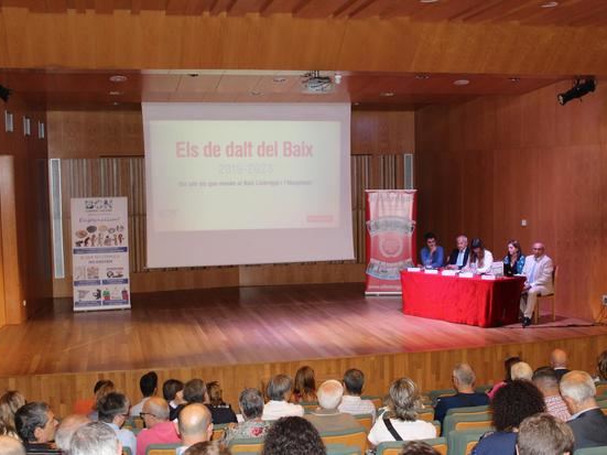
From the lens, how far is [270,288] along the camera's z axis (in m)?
14.4

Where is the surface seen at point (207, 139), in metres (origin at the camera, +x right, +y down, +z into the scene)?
(-1.34, -1.23, 11.20)

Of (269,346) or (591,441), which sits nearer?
(591,441)

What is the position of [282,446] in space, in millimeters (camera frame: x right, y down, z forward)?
(-71, 741, 2712)

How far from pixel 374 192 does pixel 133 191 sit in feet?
14.7

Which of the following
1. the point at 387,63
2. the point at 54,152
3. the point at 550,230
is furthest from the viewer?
the point at 54,152

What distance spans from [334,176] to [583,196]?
3577 mm

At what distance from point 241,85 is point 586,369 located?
17.8ft

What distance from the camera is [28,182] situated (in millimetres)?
11810

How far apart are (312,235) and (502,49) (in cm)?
448

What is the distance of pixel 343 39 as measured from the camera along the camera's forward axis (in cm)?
803

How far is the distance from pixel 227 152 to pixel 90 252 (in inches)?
103

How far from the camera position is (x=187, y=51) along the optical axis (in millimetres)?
7794

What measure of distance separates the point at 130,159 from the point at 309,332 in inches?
226

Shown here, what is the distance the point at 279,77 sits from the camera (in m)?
9.48

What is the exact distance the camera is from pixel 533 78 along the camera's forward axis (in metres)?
9.91

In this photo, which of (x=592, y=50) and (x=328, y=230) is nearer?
(x=592, y=50)

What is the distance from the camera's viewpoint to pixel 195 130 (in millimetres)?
11163

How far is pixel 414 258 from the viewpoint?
1262 centimetres

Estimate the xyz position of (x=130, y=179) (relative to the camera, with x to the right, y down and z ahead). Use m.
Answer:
(-3.05, -0.86, 14.20)

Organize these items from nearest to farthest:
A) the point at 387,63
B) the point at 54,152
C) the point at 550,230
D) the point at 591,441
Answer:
1. the point at 591,441
2. the point at 387,63
3. the point at 550,230
4. the point at 54,152

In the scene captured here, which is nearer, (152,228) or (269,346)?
(269,346)

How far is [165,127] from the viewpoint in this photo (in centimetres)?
1107
